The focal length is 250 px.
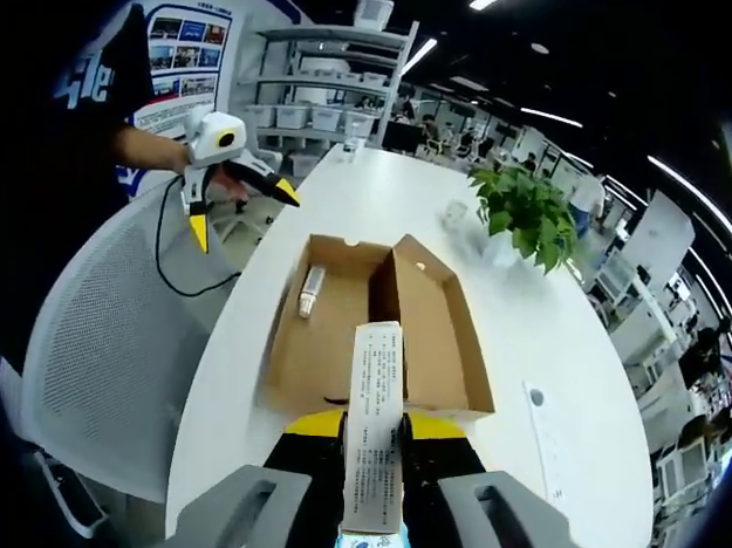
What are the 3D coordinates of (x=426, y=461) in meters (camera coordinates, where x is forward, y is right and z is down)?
(0.062, 0.020, 0.061)

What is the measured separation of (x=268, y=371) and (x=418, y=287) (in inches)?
11.28

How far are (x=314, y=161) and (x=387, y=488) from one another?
105.86 inches

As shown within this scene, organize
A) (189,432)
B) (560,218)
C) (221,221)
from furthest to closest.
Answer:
(221,221) > (560,218) > (189,432)

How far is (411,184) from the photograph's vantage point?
108.3 centimetres

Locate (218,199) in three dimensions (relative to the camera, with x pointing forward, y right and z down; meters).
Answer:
(1.415, -0.996, -0.524)

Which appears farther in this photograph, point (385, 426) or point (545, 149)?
point (545, 149)

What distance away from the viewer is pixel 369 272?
0.491 m

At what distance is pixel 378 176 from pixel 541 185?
0.721 m

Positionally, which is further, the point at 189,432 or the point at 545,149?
the point at 545,149

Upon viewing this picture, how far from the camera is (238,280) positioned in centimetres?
43.5

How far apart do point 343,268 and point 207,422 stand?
1.183 feet

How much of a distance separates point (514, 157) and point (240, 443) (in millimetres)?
6706

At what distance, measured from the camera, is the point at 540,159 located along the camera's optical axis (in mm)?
4699

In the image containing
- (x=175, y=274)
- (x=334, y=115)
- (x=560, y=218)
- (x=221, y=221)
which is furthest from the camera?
(x=334, y=115)

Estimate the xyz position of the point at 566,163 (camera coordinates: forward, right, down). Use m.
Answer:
(4.138, 4.817, -2.880)

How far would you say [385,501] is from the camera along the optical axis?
0.234 ft

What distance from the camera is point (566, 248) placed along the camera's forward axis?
1.685 ft

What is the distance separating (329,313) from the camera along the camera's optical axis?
1.372 feet

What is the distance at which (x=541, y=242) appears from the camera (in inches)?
21.04

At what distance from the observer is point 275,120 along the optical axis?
1.978 metres

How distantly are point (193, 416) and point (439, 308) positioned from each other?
442mm

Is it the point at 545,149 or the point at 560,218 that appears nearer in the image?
the point at 560,218
